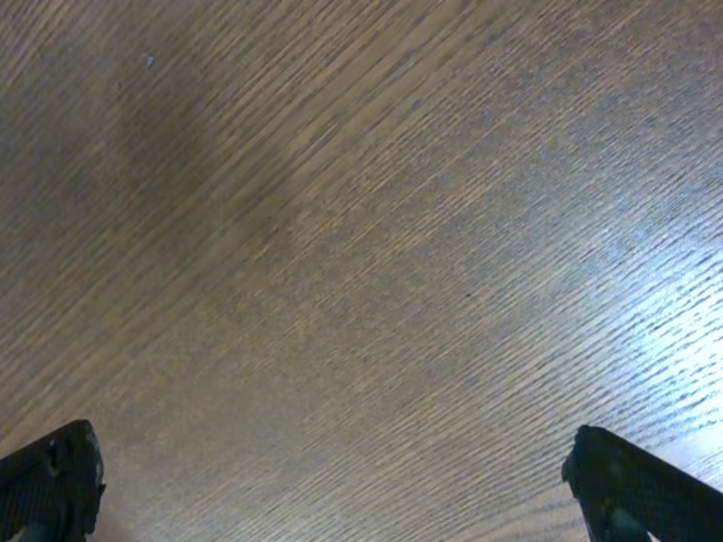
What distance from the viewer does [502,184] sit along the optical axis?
0.173m

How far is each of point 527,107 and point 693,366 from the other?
0.114m

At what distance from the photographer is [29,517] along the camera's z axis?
7.1 cm

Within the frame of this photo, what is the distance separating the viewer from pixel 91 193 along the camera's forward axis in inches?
7.02

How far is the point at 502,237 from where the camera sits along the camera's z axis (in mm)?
177

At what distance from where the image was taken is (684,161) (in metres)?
0.169

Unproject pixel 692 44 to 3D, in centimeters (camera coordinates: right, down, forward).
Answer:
(10.5, -7.2, 16.0)

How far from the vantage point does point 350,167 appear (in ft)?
0.567

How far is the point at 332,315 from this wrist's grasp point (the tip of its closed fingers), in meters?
0.094

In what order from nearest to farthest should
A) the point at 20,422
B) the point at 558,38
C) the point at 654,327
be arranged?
the point at 558,38 → the point at 654,327 → the point at 20,422

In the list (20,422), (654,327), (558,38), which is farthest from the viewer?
(20,422)

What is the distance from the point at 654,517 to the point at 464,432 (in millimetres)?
127

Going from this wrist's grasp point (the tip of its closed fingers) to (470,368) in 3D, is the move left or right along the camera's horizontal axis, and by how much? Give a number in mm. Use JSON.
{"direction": "right", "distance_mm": 47}

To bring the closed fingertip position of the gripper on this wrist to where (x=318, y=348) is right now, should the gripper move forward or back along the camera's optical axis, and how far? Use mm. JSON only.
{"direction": "forward", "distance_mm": 96}

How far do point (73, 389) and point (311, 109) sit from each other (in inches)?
6.02

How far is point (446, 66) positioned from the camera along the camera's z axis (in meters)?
0.163

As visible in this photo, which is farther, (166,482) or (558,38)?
(166,482)

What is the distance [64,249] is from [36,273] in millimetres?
17

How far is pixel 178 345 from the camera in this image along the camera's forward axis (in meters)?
0.193

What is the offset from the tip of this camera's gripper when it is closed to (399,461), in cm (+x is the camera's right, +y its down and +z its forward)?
(2.1, 4.4, 10.7)

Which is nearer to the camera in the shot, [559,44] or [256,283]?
[559,44]

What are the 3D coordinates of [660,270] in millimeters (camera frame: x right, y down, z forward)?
(106, 0, 178)

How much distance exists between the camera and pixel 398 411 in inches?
7.73

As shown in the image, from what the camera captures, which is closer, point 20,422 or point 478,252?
point 478,252

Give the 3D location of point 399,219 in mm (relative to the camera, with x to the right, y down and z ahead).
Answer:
(14, -19, 177)

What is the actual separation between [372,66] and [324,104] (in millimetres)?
20

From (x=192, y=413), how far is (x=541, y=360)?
0.142 metres
